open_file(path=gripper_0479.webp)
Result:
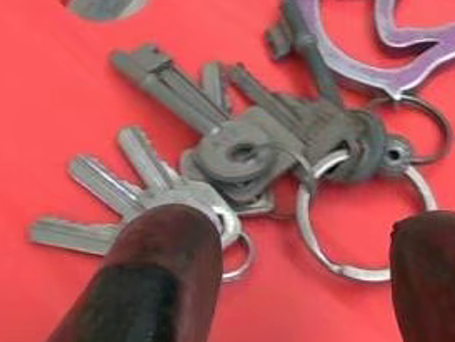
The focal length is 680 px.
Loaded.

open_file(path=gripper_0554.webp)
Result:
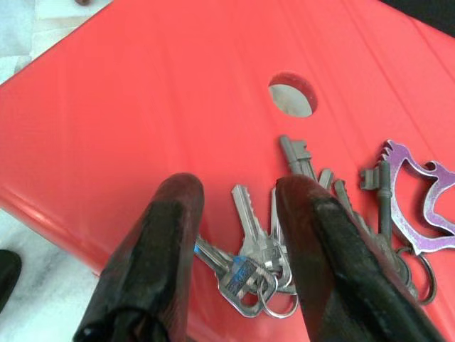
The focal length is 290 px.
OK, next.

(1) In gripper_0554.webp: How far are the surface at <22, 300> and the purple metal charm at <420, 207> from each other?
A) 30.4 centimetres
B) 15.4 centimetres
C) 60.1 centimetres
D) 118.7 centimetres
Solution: C) 60.1 centimetres
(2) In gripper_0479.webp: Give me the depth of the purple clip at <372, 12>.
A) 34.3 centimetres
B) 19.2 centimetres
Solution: B) 19.2 centimetres
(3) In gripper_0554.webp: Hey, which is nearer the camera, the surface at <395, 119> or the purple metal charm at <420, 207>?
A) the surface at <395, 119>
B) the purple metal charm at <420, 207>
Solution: B) the purple metal charm at <420, 207>
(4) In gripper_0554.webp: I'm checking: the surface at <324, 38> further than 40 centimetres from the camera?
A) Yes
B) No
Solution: B) No
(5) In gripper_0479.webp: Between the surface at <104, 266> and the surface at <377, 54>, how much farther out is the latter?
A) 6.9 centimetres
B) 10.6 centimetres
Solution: B) 10.6 centimetres
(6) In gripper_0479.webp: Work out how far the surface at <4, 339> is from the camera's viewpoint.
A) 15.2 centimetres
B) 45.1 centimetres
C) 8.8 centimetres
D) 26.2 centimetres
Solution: A) 15.2 centimetres
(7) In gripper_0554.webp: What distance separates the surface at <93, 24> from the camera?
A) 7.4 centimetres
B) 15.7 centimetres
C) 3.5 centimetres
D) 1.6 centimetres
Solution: B) 15.7 centimetres
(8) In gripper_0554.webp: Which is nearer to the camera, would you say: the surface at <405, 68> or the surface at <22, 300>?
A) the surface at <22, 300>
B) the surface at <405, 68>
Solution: B) the surface at <405, 68>
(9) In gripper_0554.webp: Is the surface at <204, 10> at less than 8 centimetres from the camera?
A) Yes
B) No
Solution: B) No
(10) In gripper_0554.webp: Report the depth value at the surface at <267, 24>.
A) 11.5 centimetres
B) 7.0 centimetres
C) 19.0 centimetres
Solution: C) 19.0 centimetres
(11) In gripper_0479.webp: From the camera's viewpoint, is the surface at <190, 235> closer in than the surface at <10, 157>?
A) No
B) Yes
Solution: B) Yes
